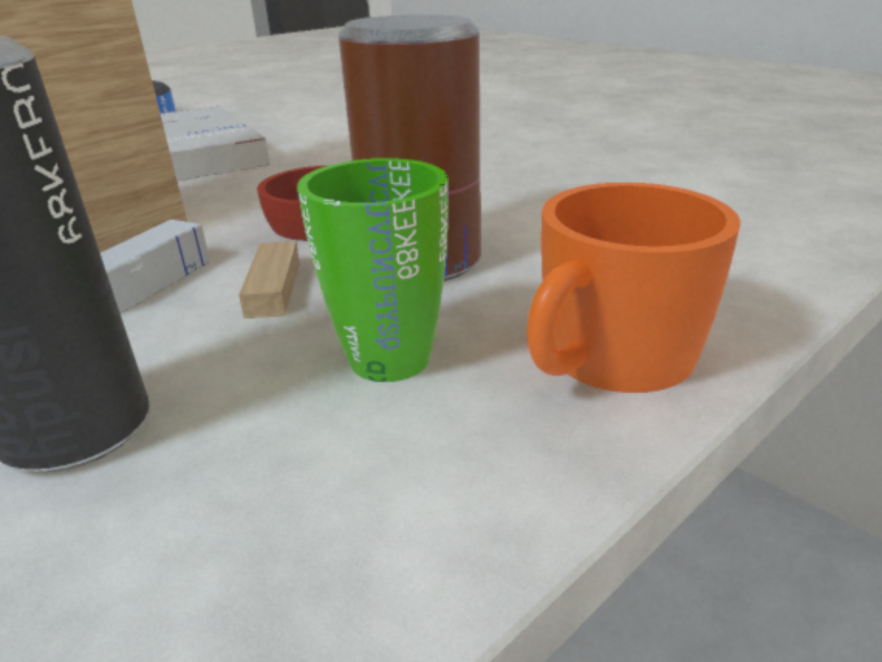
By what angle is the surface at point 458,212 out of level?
90°
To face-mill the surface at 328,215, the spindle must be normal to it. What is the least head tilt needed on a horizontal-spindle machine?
1°
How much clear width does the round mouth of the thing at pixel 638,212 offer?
0.06 m
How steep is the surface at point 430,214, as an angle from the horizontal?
89°
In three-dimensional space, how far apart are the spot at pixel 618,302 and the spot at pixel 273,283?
0.17 m
